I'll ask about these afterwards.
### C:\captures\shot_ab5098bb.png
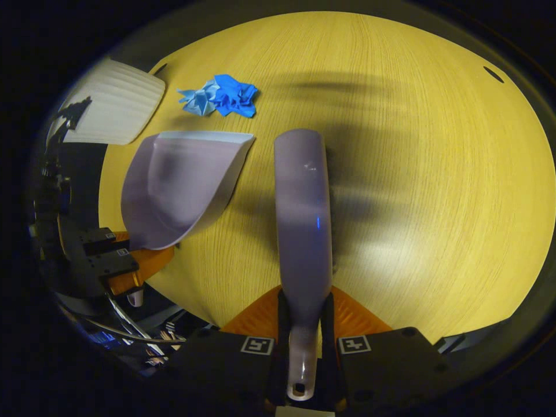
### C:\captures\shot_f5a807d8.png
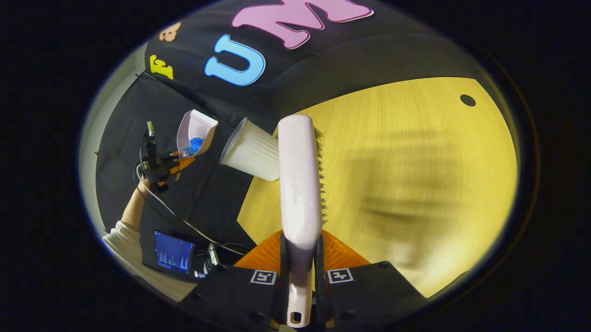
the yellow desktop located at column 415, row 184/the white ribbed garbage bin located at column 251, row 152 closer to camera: The yellow desktop
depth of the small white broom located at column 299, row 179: 11.4 cm
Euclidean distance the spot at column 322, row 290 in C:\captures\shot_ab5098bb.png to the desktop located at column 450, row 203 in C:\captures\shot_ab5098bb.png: 15.4 cm
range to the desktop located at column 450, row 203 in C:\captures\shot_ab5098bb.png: 12.1 cm
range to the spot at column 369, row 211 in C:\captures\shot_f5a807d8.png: 25.0 cm
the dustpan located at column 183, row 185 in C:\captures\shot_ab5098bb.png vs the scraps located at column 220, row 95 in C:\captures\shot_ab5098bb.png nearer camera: The scraps
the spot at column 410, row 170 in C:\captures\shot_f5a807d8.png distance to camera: 21.3 cm
